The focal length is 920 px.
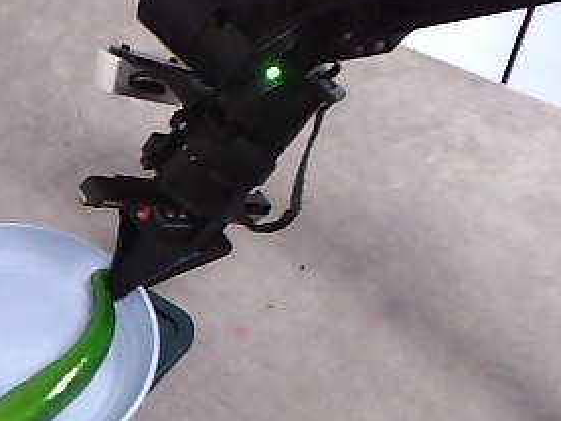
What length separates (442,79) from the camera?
3.261 feet

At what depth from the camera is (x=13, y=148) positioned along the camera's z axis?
80.6 centimetres

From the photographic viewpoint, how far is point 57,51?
36.83 inches

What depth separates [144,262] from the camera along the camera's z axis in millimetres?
602

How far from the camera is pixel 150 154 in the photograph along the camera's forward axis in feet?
1.920

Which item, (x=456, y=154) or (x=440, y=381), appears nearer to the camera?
(x=440, y=381)

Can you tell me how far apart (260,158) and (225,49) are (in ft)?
0.229

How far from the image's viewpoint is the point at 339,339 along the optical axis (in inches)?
27.16

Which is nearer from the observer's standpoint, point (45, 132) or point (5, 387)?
point (5, 387)

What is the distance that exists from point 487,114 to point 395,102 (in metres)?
0.093

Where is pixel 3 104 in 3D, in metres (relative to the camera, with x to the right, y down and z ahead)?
(-0.257, -0.098, 0.854)

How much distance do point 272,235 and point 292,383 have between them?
0.517ft

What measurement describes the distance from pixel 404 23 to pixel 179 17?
0.121 m

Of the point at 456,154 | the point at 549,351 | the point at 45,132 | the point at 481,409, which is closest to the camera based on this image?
the point at 481,409

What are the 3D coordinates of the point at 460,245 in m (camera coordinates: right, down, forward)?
(0.153, 0.031, 0.790)

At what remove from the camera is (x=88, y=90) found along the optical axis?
0.890 meters

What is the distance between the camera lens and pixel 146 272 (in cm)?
60.6

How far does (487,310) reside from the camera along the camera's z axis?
735 mm

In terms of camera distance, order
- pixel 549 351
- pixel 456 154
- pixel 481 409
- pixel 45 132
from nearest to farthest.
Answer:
pixel 481 409
pixel 549 351
pixel 45 132
pixel 456 154

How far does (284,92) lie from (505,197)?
0.394m

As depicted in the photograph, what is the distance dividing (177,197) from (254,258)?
7.74 inches

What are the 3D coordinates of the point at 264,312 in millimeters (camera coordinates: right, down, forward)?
(-12, 78, 699)
